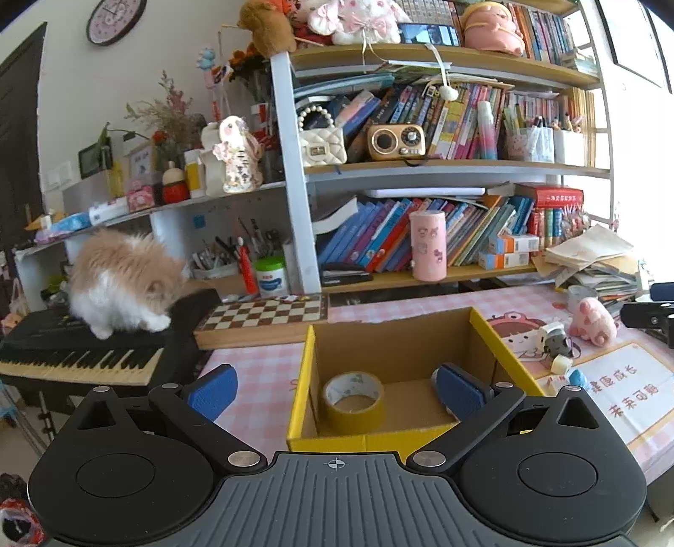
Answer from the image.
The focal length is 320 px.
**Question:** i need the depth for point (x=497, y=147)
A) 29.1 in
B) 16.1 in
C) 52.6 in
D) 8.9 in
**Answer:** A

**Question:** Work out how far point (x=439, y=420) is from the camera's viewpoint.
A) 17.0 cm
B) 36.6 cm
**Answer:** B

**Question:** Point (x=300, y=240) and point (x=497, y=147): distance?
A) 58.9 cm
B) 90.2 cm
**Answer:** A

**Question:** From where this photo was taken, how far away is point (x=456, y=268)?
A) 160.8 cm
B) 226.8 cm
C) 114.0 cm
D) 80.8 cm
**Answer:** D

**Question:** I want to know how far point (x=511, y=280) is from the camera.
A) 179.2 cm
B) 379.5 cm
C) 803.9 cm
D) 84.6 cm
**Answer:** D

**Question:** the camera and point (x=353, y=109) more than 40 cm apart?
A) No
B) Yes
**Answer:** B

